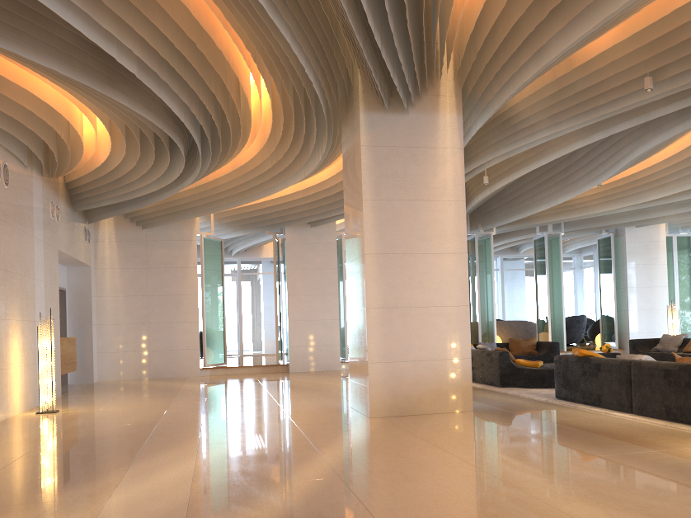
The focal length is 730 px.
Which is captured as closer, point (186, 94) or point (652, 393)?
point (652, 393)

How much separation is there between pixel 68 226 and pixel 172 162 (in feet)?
11.4

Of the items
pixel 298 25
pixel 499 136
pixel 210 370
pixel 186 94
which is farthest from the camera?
pixel 210 370

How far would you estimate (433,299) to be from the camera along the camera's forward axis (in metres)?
8.50

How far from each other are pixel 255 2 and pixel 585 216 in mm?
13291

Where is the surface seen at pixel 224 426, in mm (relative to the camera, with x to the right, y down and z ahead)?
(-1332, 1846, 8092)

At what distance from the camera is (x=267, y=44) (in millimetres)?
7418

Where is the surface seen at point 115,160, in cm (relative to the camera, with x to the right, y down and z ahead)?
(-378, -161, 1256)

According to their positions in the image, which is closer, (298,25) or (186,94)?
(298,25)

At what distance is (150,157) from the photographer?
38.9 ft

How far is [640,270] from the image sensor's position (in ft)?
64.0

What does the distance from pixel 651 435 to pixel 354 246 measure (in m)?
4.17

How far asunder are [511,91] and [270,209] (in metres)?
9.87

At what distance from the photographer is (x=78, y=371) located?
16.6 metres

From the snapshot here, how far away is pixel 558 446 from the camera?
19.1 ft

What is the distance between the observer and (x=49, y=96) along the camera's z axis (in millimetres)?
9522

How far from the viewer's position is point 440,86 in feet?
28.8

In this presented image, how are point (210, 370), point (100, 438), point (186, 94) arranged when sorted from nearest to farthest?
point (100, 438) < point (186, 94) < point (210, 370)

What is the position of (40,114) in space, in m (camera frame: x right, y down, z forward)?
(-3.85, -1.82, 9.75)

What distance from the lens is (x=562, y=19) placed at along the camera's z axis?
6.38 metres

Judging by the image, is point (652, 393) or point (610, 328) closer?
point (652, 393)

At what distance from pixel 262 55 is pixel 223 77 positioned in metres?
0.78

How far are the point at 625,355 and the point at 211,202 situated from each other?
378 inches
